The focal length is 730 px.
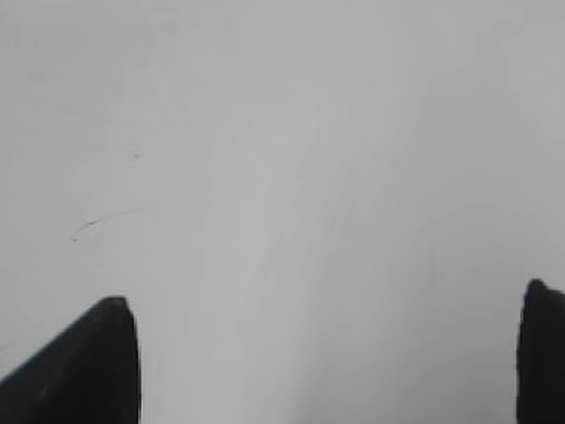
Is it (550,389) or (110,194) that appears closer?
(550,389)

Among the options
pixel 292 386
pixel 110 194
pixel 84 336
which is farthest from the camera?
pixel 110 194

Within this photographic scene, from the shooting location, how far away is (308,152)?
1.315ft

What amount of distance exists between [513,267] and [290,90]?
16.2cm

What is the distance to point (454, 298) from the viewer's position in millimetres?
352

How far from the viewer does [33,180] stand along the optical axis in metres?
0.401

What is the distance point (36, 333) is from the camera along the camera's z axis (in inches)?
14.01

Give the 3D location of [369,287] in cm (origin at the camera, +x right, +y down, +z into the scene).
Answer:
(4.3, 3.7, 35.7)

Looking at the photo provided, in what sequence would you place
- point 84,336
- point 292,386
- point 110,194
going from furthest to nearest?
point 110,194, point 292,386, point 84,336

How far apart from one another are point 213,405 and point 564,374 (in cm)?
25.2

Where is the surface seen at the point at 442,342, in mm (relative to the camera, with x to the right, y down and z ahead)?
(75, 61, 341)

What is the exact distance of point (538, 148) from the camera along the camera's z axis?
393mm

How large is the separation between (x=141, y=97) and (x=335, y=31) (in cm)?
12.3

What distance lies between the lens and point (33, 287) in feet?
1.209

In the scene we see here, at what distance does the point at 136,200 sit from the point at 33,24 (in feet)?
0.494

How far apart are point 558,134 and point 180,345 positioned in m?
0.232

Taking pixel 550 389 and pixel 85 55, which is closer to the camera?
pixel 550 389

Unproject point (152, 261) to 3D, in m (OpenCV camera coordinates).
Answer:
(-0.065, 0.024, 0.372)

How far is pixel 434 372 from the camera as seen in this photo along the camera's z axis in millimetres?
333

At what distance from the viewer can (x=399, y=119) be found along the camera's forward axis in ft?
1.341

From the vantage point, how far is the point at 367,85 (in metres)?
0.423

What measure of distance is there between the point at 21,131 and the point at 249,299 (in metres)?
0.167
